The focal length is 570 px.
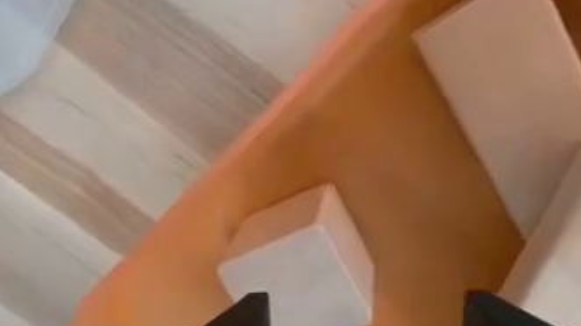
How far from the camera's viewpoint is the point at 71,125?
168 millimetres

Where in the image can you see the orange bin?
[278,111]

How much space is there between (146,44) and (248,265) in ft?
0.217

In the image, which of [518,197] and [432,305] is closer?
[518,197]

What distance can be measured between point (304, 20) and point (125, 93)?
0.178 feet

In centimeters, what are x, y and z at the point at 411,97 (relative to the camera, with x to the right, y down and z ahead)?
(3.2, -1.7, 15.0)

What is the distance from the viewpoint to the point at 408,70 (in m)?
0.148

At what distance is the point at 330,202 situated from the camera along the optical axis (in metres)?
0.152

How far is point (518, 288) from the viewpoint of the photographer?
0.133 metres

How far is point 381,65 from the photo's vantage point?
0.489 ft

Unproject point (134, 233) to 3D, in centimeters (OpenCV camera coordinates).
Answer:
(-4.8, 2.2, 17.6)

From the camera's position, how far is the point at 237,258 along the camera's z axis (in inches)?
5.49

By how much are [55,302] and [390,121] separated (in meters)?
0.124

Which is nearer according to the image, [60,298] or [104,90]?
[104,90]

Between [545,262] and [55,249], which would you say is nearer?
[545,262]

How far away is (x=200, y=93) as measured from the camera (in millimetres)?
160

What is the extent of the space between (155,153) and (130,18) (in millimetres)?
37

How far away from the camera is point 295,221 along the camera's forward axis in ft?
0.465
